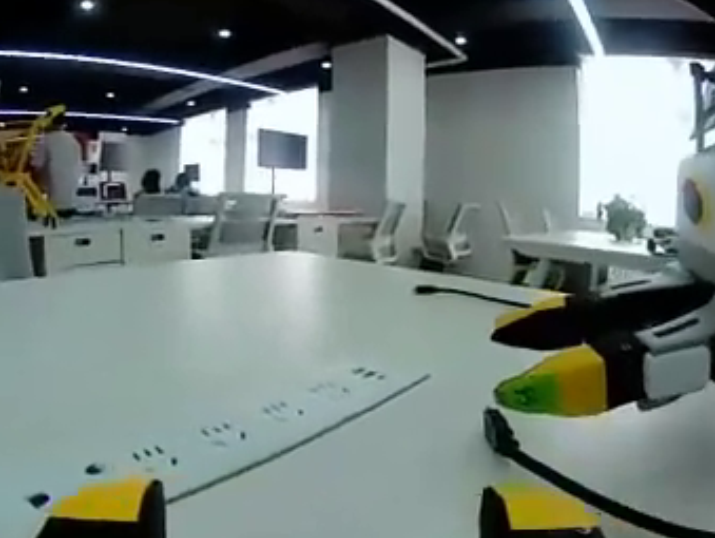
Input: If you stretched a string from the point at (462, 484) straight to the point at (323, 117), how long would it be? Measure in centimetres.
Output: Close to 598.4 centimetres.
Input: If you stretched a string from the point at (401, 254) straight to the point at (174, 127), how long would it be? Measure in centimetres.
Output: Close to 395.0 centimetres.
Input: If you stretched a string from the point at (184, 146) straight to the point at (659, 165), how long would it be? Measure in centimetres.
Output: Close to 609.7 centimetres.
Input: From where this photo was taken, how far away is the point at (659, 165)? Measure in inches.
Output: It's 138.2 inches away.
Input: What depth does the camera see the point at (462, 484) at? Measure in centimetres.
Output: The depth is 19.4 centimetres.
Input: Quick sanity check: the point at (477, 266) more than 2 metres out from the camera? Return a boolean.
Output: true
